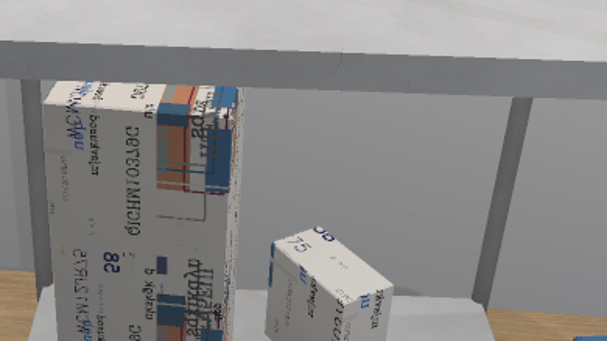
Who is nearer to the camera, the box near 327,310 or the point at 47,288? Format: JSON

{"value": "box near 327,310"}

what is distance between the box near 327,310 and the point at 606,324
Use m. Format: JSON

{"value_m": 0.222}

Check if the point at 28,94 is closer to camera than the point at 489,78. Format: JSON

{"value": false}

